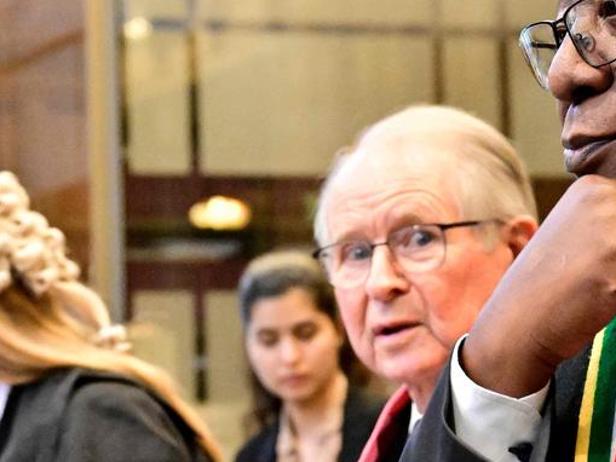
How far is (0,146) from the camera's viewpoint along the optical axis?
321 inches

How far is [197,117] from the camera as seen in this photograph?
685cm

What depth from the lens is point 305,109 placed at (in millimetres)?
7036

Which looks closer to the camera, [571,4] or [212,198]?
[571,4]

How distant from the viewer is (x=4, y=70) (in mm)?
8112

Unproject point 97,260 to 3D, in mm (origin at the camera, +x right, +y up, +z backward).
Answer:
(-755, -106, -6685)

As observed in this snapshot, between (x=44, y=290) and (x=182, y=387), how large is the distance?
144 inches

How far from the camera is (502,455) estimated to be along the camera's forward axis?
149cm

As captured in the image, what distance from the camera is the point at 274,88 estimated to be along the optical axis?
275 inches

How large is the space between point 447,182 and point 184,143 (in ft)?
14.2

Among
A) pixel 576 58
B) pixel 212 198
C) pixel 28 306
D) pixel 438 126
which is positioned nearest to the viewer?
pixel 576 58

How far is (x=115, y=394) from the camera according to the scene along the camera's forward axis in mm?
3006

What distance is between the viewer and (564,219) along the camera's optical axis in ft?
4.90

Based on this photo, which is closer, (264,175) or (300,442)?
(300,442)

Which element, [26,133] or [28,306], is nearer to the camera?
[28,306]

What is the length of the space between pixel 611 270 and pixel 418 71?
569 centimetres

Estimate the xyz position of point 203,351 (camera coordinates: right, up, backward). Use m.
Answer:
(-0.39, -0.45, -6.91)

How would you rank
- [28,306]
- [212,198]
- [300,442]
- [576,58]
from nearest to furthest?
[576,58] → [28,306] → [300,442] → [212,198]

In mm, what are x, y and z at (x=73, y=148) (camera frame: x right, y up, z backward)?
(-882, 311, -7003)

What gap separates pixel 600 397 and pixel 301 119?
18.1ft

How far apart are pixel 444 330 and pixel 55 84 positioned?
4.94 meters

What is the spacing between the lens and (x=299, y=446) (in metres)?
4.80

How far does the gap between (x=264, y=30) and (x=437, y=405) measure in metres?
5.53
